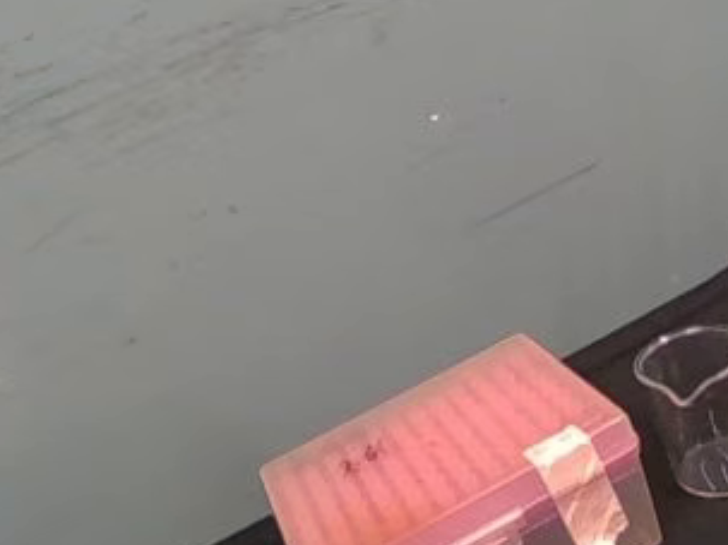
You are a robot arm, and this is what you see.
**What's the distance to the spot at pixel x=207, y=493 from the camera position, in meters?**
approx. 0.702 meters

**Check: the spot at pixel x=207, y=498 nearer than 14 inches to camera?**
nope

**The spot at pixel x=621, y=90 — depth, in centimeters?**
approx. 68.8 centimeters

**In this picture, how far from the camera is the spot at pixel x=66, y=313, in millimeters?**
approx. 640 millimeters

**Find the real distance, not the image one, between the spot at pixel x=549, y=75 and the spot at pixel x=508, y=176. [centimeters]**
approx. 7.6 centimeters

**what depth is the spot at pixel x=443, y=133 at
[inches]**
approx. 26.1 inches

